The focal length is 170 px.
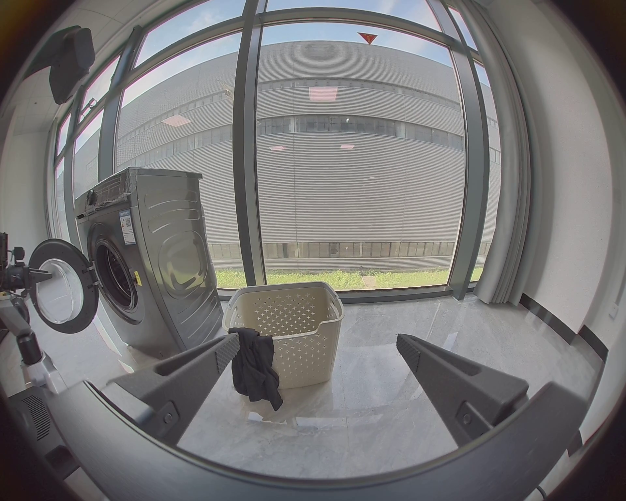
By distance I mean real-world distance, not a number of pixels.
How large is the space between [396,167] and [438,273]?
33.97 inches

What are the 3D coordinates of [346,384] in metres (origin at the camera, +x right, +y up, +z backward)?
(0.135, -0.544, -0.569)

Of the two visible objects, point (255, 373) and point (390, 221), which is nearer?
point (255, 373)

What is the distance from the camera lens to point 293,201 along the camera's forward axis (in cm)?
97.0

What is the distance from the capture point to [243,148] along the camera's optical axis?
0.76 meters

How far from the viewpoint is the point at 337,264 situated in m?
1.10

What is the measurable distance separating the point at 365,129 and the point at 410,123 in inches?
12.27

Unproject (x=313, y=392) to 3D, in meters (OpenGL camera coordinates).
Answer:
(0.000, -0.554, -0.541)

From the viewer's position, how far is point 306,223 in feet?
3.33

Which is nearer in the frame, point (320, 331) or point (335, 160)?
point (320, 331)

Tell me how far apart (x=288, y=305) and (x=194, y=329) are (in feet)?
1.50

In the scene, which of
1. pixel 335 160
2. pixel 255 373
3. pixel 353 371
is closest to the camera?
pixel 255 373

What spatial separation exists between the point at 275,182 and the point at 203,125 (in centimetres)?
66.0

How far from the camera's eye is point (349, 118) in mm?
802

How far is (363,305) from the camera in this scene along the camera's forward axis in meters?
1.10

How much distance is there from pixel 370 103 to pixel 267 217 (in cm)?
93.0

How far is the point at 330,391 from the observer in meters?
0.54

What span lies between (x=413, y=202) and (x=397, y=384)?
1000mm

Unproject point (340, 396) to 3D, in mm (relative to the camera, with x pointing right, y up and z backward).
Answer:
(103, -560, -520)

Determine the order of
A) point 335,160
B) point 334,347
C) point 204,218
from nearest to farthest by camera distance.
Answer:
point 334,347 < point 204,218 < point 335,160

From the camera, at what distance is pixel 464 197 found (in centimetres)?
92.9

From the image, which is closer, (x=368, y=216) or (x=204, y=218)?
(x=204, y=218)

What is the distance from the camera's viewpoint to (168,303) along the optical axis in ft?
1.64
